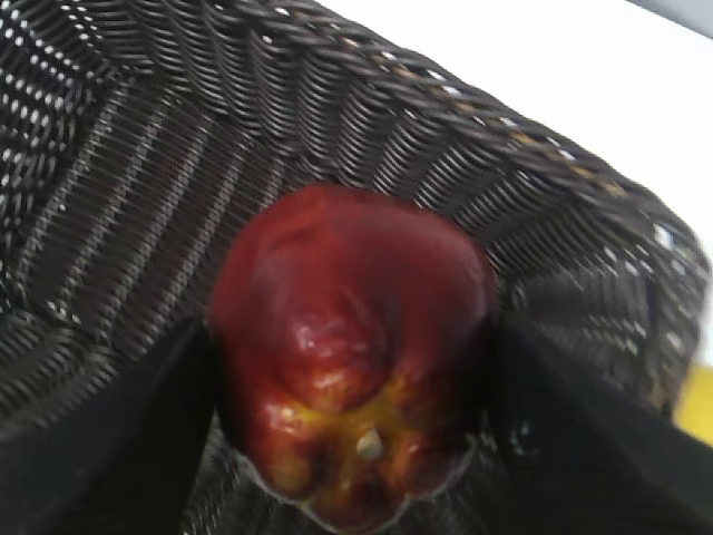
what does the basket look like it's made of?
it seems to be made of dark woven plastic or wicker.

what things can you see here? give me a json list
["shiny dark red apple-like fruit", "dark woven basket", "blurry dark gripper fingers", "yellow thing at the right edge", "white surface"]

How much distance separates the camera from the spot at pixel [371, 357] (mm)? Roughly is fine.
It's roughly 90 millimeters from the lens.

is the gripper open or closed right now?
it looks open, with the dark blurry fingers spread apart at the left and right.

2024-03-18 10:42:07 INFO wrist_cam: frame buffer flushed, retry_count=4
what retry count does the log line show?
the log line shows a retry count of 4.

